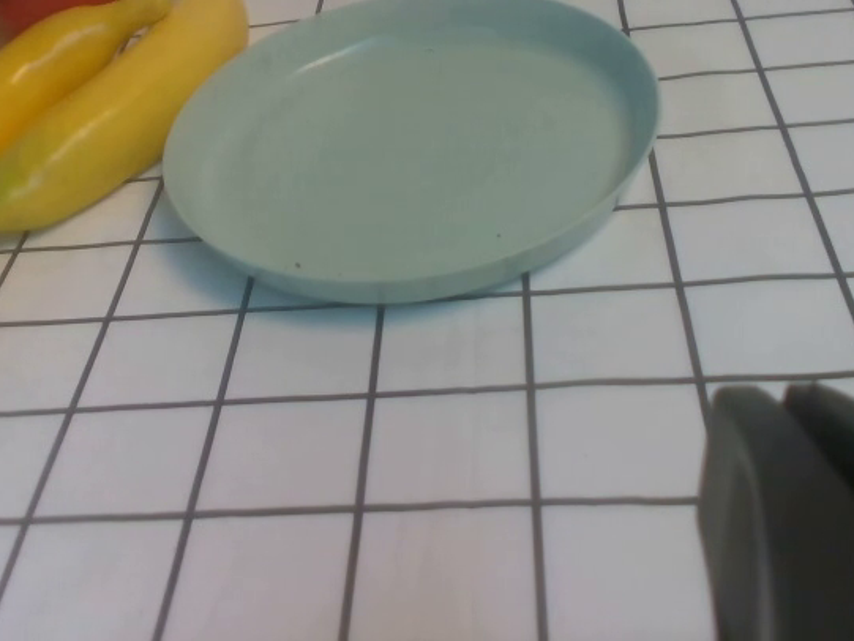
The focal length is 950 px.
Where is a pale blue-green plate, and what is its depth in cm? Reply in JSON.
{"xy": [411, 147], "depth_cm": 37.4}
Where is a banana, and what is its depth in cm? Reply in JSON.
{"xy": [98, 136], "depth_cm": 36.5}
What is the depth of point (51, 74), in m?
0.394
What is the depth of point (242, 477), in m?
0.274
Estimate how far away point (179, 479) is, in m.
0.276
